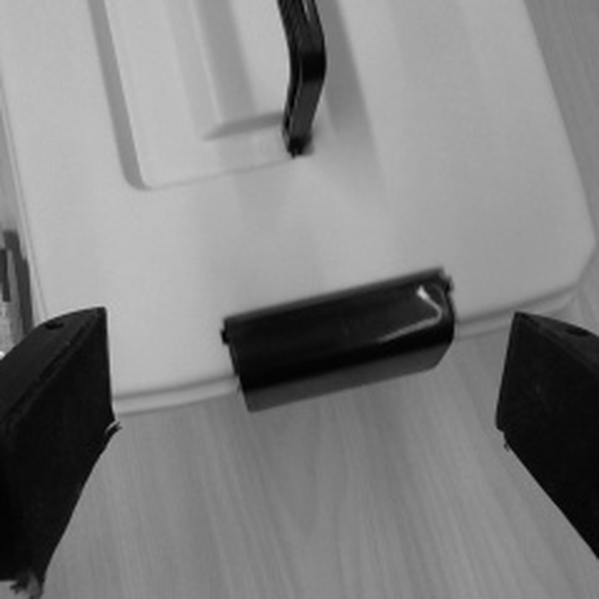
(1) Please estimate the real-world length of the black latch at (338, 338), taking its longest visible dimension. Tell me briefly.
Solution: I'd put the black latch at (338, 338) at 2.6 in.
